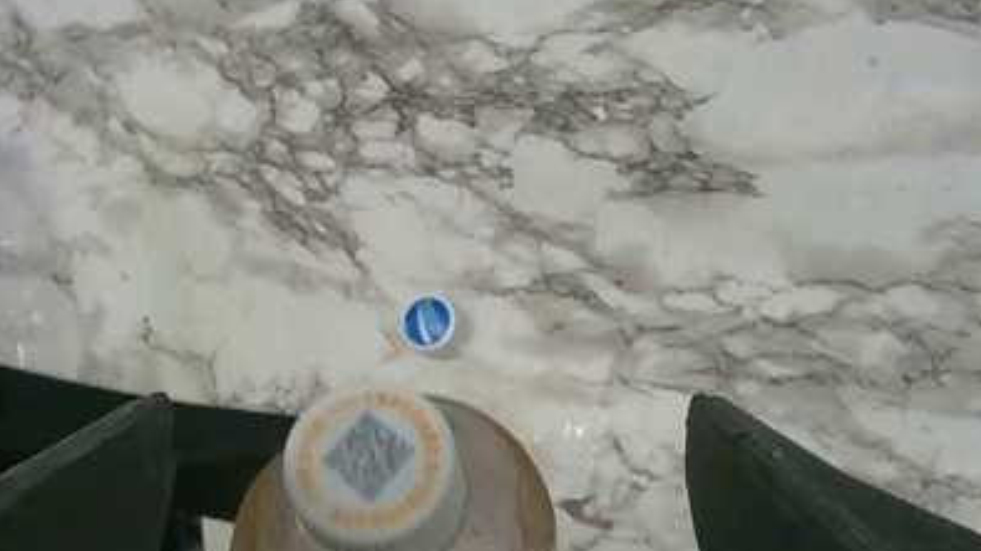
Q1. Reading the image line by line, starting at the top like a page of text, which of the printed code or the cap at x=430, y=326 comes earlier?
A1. the cap

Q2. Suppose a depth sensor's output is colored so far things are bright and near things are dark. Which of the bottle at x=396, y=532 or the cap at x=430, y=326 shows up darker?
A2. the bottle

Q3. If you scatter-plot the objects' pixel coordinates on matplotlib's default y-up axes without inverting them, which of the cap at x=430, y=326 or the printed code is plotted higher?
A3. the printed code

